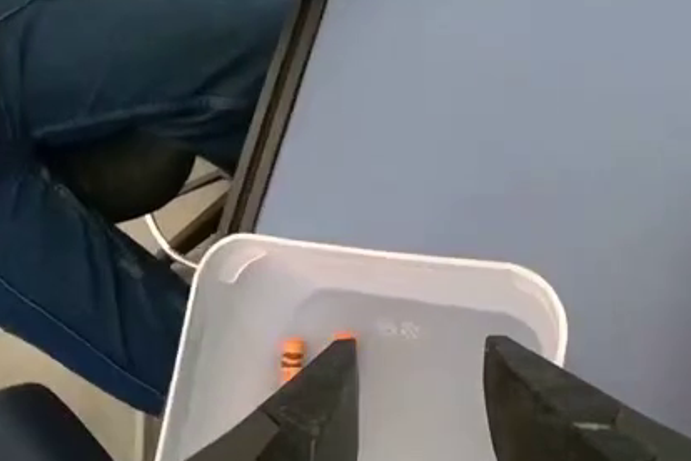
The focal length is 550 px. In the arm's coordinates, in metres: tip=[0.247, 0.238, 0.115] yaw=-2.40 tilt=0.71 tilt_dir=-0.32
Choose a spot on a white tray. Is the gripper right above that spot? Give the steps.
White tray: at (388, 314)
Where the gripper would land: (507, 391)
Gap right in the picture: about -0.047 m
Gap up in the picture: about 0.033 m
Picture right, in the arm's axes = (cos(yaw), sin(yaw)) = (cos(-2.40), sin(-2.40)) = (-0.737, -0.675)
Picture up, in the arm's axes = (-sin(yaw), cos(yaw)) = (0.675, -0.737)
Move = gap right * picture right + gap up * picture up = -0.047 * (-0.737, -0.675) + 0.033 * (0.675, -0.737) = (0.057, 0.007) m
Goal = tip + move = (0.247, 0.238) + (0.057, 0.007) = (0.304, 0.245) m
Length of the move = sqrt(0.057^2 + 0.007^2) = 0.057 m
Lined up (within 0.02 m)? 0.057 >= 0.02, so no
